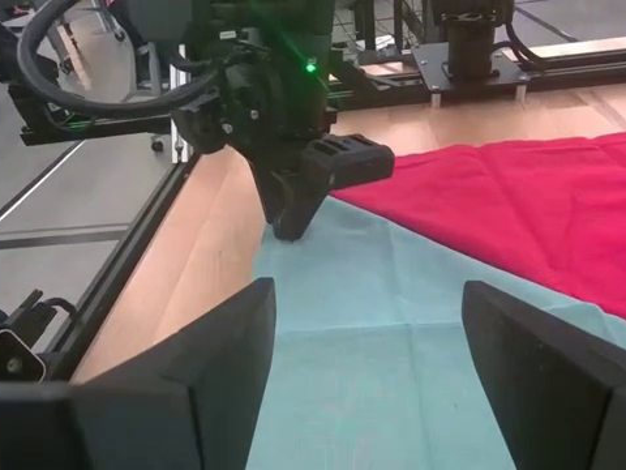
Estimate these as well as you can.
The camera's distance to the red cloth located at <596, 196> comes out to 33.8 cm.
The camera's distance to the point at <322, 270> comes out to 32.4 cm.
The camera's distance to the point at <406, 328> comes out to 26.7 cm.
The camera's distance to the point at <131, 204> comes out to 226.9 cm.
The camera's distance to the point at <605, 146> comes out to 39.5 cm.
